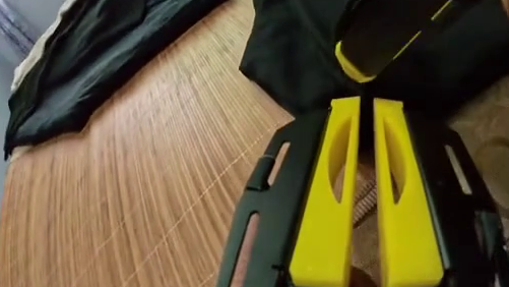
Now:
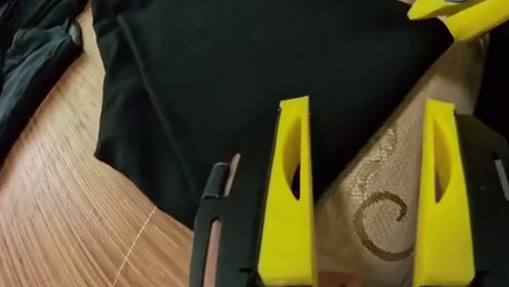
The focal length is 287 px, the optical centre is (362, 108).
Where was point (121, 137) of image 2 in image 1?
[265, 57]
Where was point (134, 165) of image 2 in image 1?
[277, 77]
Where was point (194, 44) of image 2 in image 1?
out of view
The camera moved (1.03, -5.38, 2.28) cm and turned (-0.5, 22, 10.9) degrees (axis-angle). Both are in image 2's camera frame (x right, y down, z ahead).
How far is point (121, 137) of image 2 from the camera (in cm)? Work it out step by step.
In image 1: (265, 57)
Lens distortion: too large to triangulate
Depth by eye ≈ 19.4 cm
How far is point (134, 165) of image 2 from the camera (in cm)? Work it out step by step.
In image 1: (277, 77)
Lens distortion: too large to triangulate
Depth by eye ≈ 18.3 cm
